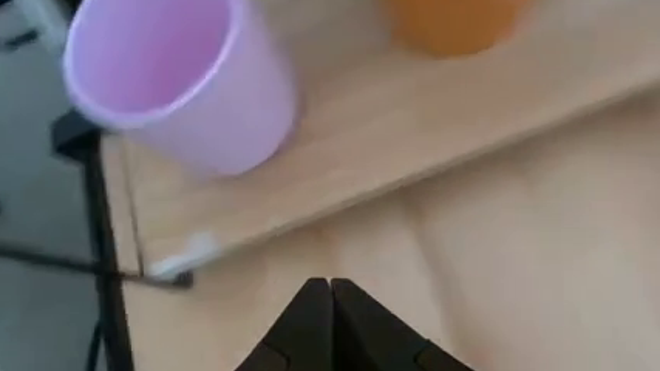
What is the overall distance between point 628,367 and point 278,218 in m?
0.18

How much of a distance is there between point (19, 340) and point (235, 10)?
1479mm

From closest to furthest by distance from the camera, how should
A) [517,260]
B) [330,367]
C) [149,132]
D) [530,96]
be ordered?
[330,367] < [149,132] < [530,96] < [517,260]

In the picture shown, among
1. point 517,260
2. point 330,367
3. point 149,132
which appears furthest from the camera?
point 517,260

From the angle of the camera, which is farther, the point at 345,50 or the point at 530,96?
the point at 345,50

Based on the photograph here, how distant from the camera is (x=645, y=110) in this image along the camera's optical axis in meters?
0.28

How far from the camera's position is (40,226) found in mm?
1395

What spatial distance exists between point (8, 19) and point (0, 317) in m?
1.25

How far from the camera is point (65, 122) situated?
0.37 meters

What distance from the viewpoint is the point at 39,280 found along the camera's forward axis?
134.8 centimetres

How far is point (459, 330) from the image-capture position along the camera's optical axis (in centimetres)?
26.6

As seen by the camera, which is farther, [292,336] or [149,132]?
[149,132]

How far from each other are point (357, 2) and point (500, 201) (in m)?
0.14

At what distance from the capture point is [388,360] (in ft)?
0.23

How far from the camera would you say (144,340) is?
312 millimetres

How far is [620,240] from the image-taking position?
0.26 metres

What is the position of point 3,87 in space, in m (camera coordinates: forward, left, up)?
(1.599, 1.094, 0.331)

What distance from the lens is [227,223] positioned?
271 mm

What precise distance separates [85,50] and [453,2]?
0.16 meters

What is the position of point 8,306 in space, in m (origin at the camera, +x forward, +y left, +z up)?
(1.354, 0.934, -0.352)

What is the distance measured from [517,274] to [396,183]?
0.264 feet

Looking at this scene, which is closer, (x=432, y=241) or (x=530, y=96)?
(x=530, y=96)

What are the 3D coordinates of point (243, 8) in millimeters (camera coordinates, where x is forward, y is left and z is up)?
(201, 35, 70)
